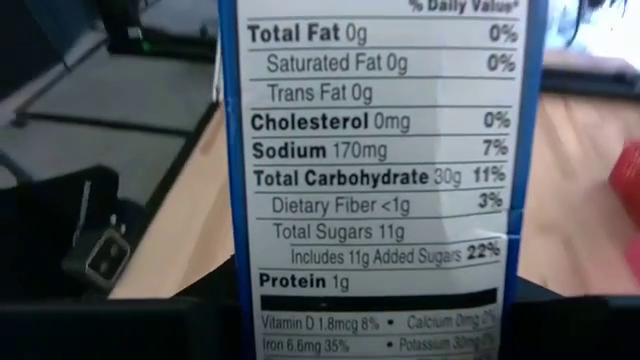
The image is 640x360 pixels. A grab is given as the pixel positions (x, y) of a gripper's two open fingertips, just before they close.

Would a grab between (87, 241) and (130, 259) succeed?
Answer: Yes

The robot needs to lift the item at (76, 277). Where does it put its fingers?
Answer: [[60, 286], [138, 232]]

